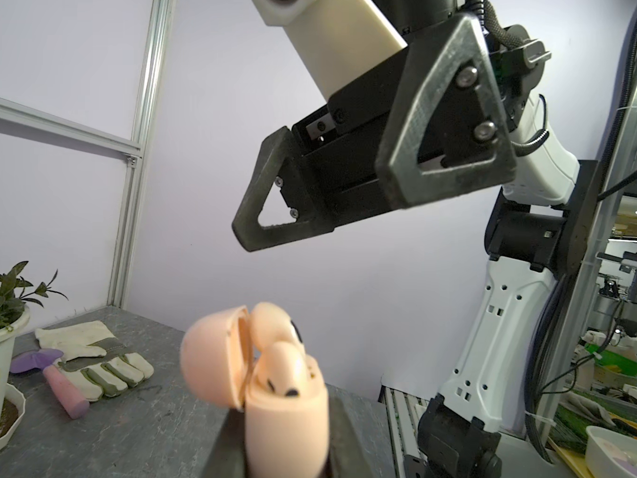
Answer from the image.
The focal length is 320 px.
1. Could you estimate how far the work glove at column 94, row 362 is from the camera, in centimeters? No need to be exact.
Approximately 51 centimeters.
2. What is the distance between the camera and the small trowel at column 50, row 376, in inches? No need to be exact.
Roughly 17 inches.
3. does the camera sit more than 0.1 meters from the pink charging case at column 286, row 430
No.
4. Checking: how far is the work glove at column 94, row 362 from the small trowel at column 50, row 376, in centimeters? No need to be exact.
The distance is about 9 centimeters.
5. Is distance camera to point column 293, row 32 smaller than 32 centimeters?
Yes.
